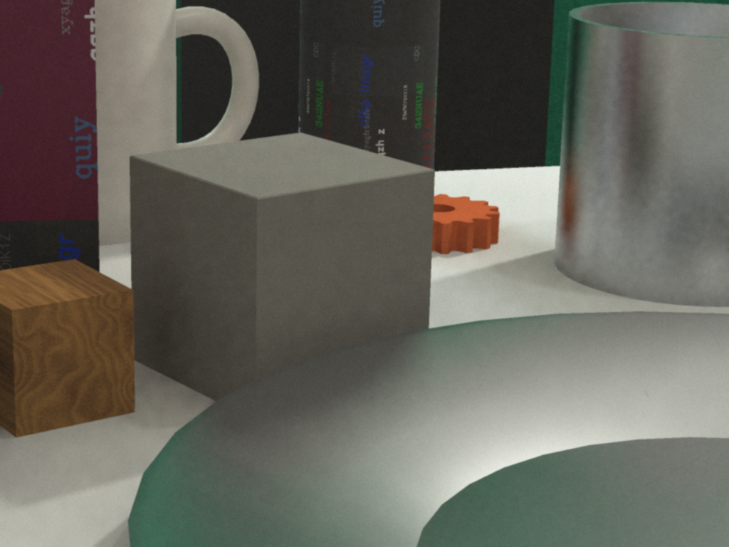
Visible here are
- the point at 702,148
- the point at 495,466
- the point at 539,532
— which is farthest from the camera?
the point at 702,148

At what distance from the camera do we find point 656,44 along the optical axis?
1.672ft

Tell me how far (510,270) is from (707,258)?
70 mm

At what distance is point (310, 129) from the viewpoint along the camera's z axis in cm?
63.4

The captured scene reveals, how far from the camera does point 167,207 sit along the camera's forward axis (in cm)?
43.7

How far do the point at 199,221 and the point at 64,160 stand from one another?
4.7 cm

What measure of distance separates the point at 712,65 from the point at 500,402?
0.500 feet

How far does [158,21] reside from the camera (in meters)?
0.573

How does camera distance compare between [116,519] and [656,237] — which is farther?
[656,237]

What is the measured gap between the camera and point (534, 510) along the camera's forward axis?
0.364 m

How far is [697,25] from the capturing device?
58.7 centimetres

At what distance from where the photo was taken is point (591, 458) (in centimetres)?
39.4

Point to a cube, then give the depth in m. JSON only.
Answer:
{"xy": [273, 255], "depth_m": 0.413}

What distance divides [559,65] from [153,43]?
2.652 metres

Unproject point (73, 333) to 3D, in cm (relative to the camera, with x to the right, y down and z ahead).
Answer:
(-7.1, 1.5, 41.0)

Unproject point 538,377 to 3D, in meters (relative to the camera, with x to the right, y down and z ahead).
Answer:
(0.044, 0.026, 0.423)

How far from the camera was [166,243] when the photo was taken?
44.1 centimetres

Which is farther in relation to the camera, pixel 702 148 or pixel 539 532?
pixel 702 148
